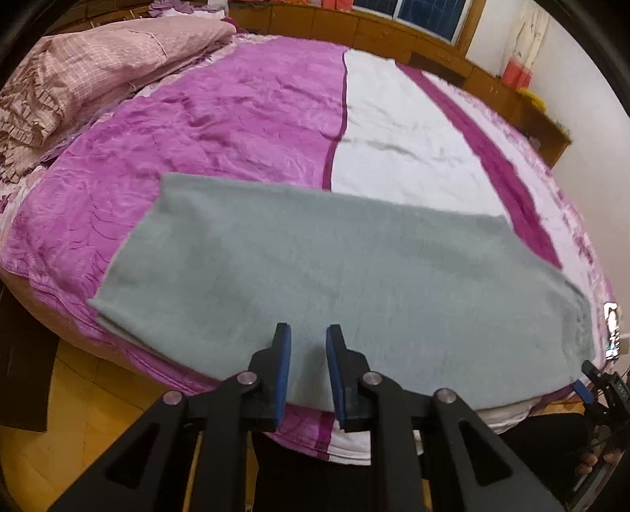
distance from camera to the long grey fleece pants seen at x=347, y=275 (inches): 6.7
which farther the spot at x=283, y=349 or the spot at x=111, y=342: spot at x=111, y=342
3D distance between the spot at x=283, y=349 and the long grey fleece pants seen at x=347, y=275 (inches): 3.4
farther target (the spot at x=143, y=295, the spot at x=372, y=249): spot at x=372, y=249
